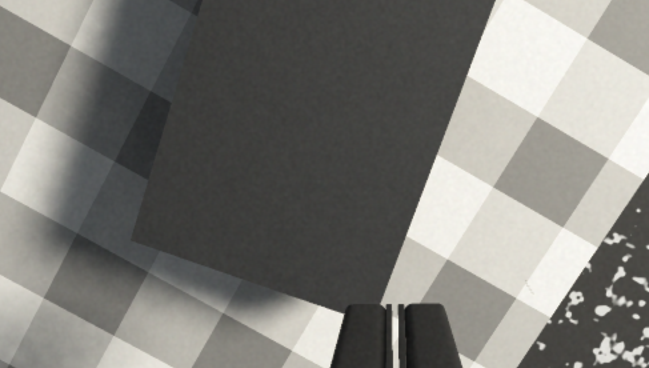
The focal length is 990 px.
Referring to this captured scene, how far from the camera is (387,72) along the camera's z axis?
0.177 metres

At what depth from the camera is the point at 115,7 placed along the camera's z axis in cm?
21.3

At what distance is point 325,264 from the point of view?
0.187 meters

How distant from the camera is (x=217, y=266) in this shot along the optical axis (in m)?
0.189

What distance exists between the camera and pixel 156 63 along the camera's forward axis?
8.47 inches

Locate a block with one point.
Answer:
(319,87)

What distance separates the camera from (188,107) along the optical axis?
182mm

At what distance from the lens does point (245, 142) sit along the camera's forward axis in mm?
182
